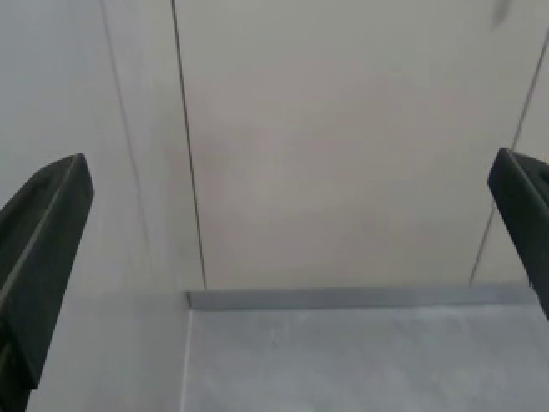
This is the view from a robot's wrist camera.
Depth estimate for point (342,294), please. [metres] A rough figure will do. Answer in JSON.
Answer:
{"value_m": 0.88}
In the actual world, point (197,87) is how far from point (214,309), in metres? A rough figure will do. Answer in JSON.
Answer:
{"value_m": 0.42}
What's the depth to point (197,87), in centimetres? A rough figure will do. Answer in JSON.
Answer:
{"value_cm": 58}
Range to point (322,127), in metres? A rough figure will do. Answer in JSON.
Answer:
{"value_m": 0.61}
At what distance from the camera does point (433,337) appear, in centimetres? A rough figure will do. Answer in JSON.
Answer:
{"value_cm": 88}
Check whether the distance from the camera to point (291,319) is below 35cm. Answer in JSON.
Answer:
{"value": false}
